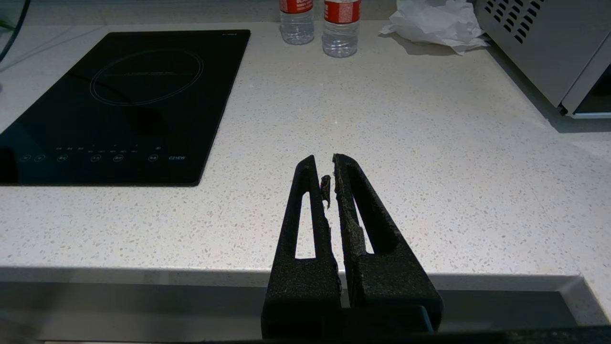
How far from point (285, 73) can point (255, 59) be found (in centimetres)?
7.7

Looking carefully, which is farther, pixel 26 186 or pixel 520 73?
pixel 520 73

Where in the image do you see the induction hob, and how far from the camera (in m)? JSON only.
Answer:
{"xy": [124, 105], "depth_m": 0.453}

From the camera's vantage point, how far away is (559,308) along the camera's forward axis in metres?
0.300

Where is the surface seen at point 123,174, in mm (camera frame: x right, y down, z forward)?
(-215, 1, 359)

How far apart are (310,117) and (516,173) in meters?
0.261

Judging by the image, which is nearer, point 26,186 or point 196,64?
point 26,186

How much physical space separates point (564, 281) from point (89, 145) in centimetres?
54.6

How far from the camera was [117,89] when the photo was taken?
0.483 metres

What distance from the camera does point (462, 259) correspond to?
28.2cm

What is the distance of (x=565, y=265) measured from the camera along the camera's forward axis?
0.905 feet

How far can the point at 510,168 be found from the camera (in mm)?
355

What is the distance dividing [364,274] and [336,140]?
32.4cm

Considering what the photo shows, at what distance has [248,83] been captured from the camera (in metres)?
0.491

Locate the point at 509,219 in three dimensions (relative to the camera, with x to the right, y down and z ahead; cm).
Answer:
(20.5, 4.7, 30.9)

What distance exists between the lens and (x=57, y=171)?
365 mm

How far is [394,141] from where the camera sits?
1.278ft

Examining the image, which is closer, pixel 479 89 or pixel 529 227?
pixel 529 227
